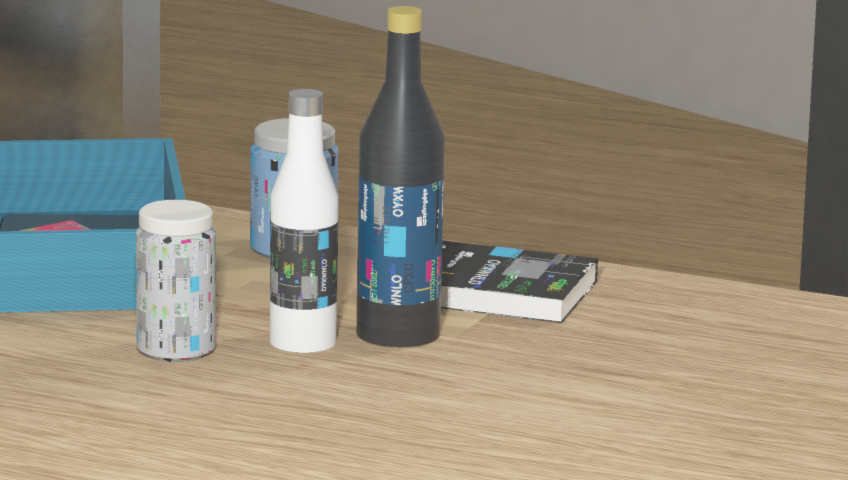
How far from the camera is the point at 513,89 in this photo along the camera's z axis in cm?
714.1

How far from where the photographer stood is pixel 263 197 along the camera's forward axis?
10.830 feet

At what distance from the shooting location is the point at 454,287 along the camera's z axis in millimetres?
3187

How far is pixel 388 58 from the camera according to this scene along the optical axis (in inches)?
119.74

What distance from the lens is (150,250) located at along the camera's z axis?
3014mm

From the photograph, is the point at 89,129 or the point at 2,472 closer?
the point at 2,472

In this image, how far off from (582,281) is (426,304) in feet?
0.667

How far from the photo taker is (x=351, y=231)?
3.414 m

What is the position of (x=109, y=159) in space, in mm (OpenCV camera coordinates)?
(-312, -80, 3430)

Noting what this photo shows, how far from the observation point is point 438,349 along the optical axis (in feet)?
10.147

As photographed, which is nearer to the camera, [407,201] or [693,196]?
[407,201]

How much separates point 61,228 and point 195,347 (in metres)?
0.316

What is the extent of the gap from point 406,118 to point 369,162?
53 millimetres

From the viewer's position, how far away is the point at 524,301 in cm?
317.0

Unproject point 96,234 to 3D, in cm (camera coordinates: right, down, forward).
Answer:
(-29.9, -0.5, 314.7)

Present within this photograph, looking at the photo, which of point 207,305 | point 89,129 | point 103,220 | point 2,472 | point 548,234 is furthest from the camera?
point 548,234

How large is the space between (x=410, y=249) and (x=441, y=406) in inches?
6.88
